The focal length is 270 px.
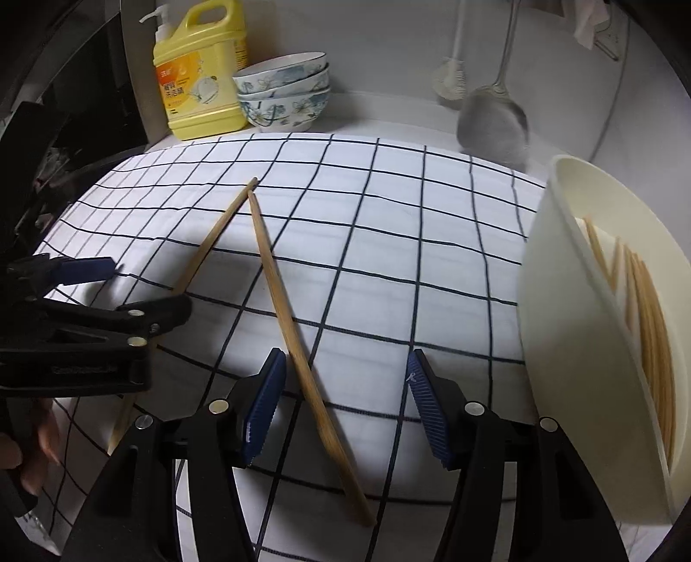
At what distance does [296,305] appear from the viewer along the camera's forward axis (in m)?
0.144

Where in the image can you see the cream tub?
(604, 329)

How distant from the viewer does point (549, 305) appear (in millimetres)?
95

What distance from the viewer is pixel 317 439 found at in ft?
0.343

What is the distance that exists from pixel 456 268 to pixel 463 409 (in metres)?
0.109

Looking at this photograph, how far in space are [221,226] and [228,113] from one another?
0.742 feet

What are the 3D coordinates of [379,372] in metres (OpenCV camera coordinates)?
(0.016, 0.037, 0.123)

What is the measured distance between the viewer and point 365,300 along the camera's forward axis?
0.481 ft

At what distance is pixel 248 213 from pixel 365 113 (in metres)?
0.257

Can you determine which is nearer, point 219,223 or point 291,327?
point 291,327

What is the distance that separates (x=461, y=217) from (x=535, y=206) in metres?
0.098

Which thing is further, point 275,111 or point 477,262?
point 275,111

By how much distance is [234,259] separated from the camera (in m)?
0.162

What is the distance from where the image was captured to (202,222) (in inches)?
7.22

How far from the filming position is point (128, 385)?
0.070 metres

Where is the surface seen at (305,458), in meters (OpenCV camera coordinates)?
(-0.018, 0.071, 0.099)

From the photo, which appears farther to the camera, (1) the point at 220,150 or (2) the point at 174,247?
(1) the point at 220,150

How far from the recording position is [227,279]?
0.153 m
